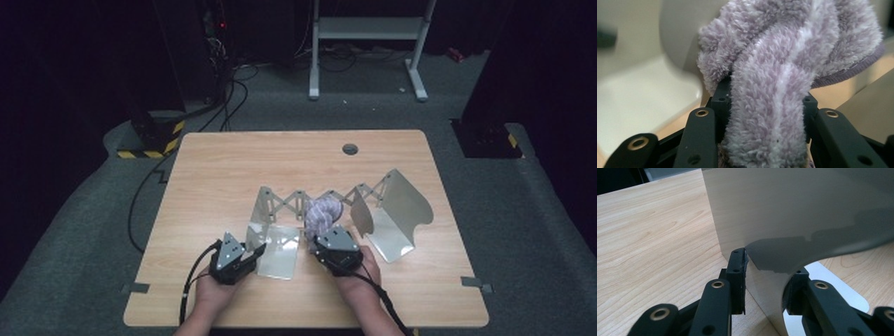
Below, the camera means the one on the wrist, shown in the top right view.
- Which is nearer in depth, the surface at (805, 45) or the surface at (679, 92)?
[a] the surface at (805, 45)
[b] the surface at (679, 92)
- a
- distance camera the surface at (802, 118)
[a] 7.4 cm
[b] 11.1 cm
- a
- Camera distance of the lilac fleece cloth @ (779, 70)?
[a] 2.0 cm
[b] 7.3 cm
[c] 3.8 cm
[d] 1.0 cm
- b
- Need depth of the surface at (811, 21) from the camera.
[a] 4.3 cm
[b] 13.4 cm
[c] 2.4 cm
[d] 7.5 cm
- d
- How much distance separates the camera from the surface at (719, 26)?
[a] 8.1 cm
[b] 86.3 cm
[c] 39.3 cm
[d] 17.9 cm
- a
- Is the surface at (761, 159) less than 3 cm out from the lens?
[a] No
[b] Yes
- a
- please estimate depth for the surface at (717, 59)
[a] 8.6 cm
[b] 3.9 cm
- a
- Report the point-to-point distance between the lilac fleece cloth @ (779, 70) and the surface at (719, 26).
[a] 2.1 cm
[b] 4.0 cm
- b
